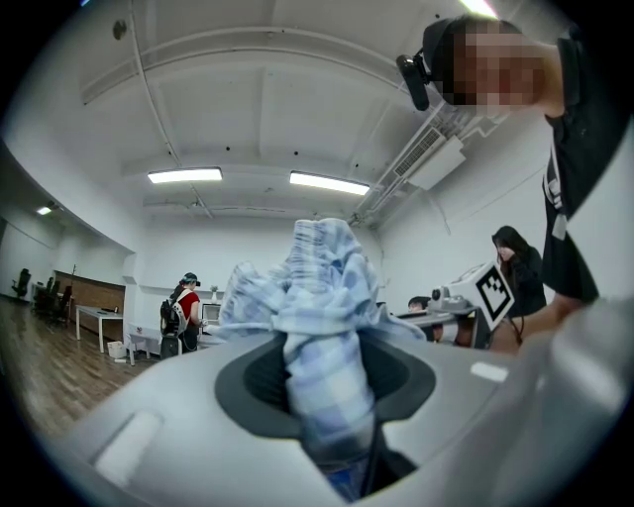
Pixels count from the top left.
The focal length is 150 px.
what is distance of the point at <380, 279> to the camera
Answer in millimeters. 3264 millimeters
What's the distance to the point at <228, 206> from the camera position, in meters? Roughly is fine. 2.42 meters
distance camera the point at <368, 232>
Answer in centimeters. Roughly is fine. 356 centimeters
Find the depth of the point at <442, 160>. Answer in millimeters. 1478 millimeters
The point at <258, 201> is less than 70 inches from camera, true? no
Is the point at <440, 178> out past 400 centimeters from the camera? no
